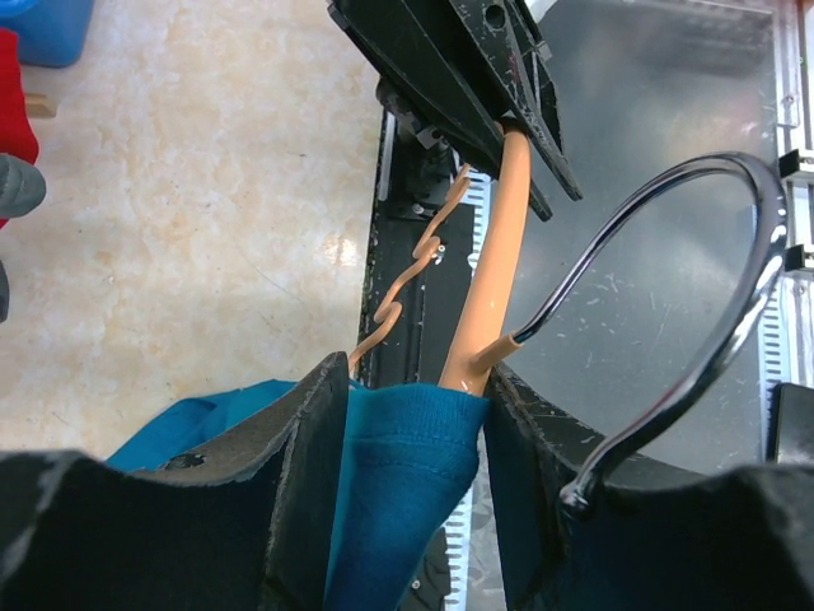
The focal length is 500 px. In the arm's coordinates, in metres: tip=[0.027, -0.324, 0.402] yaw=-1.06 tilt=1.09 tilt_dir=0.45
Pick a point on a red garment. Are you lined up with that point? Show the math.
Red garment: pixel (18, 140)
Going straight down, the gripper lands at: (383, 401)
Error right in the image ≈ -0.258 m
Error up in the image ≈ 0.171 m
Image right, in the arm's axes = (cos(yaw), sin(yaw)) = (cos(-1.06), sin(-1.06)) = (0.489, -0.872)
Image up, in the arm's axes = (-sin(yaw), cos(yaw)) = (0.872, 0.489)
Move = error right * image right + error up * image up = -0.258 * (0.489, -0.872) + 0.171 * (0.872, 0.489) = (0.023, 0.309) m
New position = tip + move = (0.027, -0.324) + (0.023, 0.309) = (0.050, -0.015) m
Distance to move = sqrt(0.023^2 + 0.309^2) = 0.310 m
Lined up (within 0.02 m)? 0.310 >= 0.02, so no
